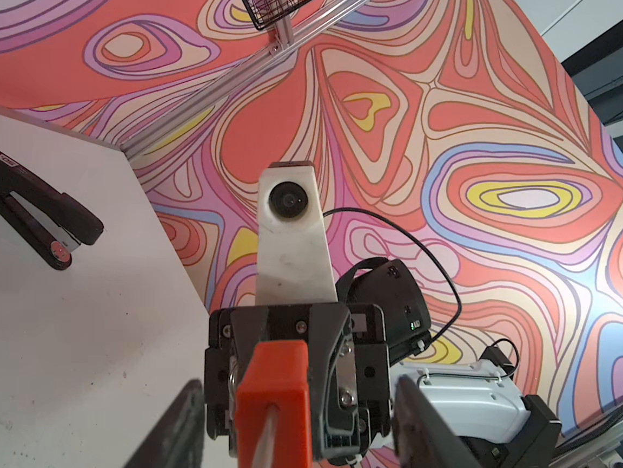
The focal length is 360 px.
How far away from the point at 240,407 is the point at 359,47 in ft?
2.875

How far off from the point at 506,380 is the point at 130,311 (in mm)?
508

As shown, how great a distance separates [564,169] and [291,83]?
0.636 meters

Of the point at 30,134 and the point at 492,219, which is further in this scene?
the point at 492,219

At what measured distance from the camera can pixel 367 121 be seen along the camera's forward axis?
0.825 m

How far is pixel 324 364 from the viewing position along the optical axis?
0.510ft

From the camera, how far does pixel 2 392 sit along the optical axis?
0.332 meters

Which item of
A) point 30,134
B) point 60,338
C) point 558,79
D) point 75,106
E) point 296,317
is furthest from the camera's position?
point 558,79

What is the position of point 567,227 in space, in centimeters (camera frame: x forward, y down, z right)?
(81.1, -1.8, 55.4)

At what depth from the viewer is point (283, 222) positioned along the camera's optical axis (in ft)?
0.656

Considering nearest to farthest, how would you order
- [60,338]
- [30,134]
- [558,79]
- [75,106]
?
[60,338], [30,134], [75,106], [558,79]

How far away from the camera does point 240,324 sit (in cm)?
18.5

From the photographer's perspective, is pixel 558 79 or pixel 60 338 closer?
pixel 60 338

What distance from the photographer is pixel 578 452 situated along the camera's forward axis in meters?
0.809

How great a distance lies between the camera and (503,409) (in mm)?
392

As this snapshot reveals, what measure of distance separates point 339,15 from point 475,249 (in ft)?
1.923

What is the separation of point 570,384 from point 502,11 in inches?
30.76

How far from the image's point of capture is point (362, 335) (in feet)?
0.709

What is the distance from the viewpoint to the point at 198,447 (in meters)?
0.092

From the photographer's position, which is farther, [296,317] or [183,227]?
[183,227]

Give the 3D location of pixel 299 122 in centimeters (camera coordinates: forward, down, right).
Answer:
(83.7, -25.0, -2.8)

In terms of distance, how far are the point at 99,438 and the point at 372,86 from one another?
767mm

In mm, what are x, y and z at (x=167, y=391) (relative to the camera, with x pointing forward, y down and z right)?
(547, 211, -211)
